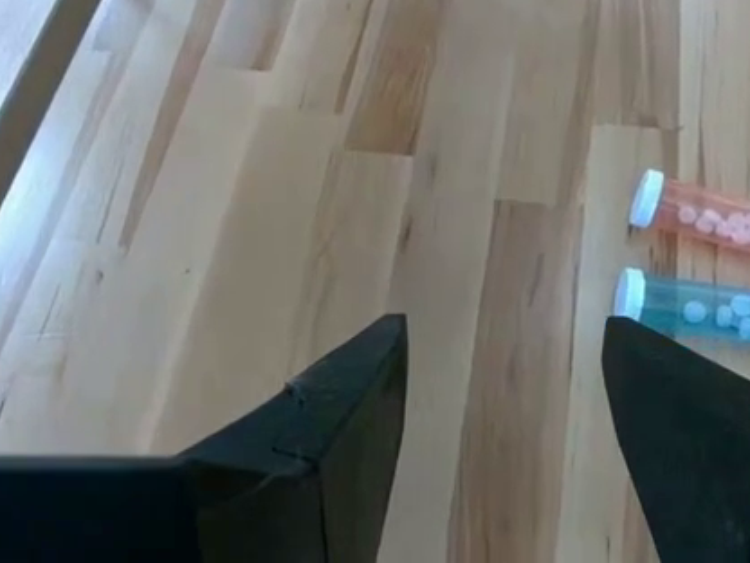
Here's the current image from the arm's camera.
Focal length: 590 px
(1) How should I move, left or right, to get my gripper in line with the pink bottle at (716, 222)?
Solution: Right
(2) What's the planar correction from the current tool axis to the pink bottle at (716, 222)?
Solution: Right: 10.5 centimeters; down: 2.7 centimeters
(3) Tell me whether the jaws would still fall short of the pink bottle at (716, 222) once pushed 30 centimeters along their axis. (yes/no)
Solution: No
